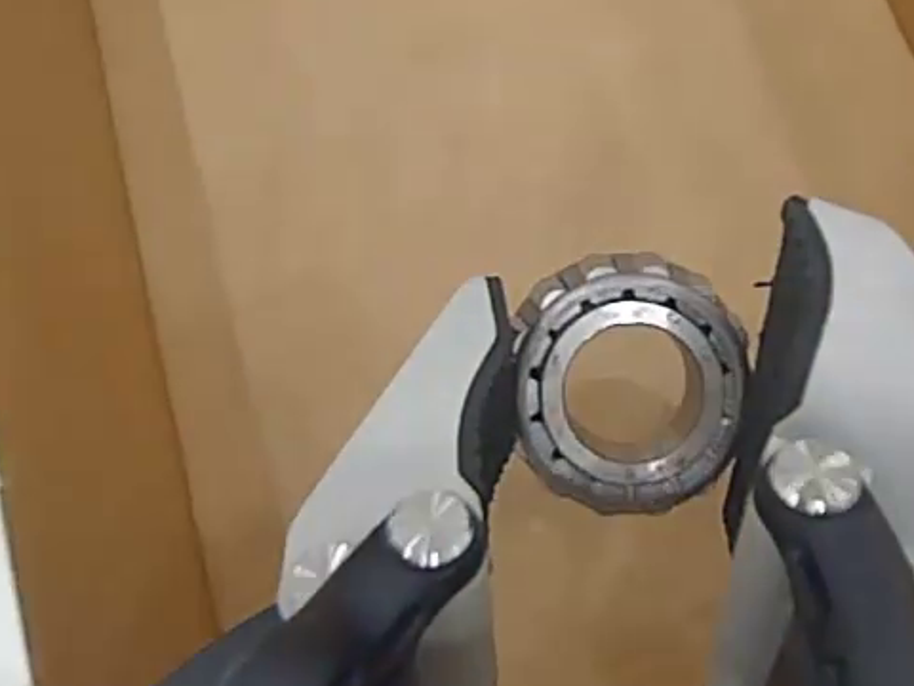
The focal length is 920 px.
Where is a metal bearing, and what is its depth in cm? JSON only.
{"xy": [608, 294], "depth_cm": 12.2}
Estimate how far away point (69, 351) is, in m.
0.184
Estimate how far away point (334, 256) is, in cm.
22.2
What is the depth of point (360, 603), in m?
0.081
